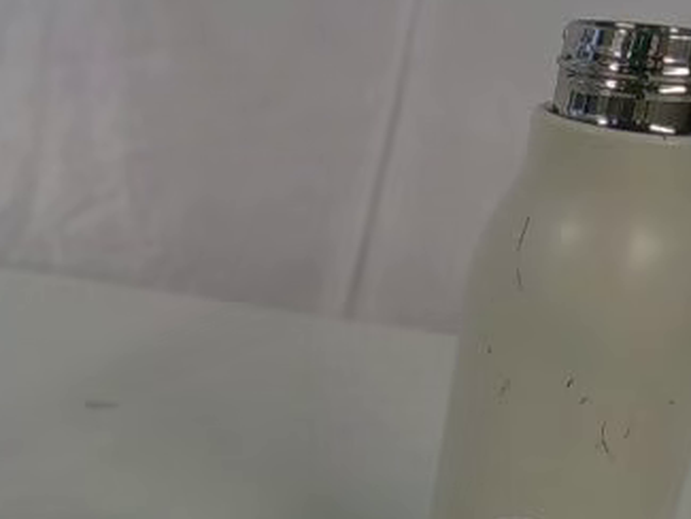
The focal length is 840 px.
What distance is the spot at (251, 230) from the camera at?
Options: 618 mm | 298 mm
618 mm
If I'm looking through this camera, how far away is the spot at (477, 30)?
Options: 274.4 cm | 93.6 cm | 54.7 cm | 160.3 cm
54.7 cm
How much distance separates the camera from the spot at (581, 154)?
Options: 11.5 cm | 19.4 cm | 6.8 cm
19.4 cm
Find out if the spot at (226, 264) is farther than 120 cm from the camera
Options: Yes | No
No
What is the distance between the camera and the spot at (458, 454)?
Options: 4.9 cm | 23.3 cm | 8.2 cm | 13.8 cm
23.3 cm
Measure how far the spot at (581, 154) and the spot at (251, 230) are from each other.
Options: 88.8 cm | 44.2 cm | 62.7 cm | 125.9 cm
44.2 cm
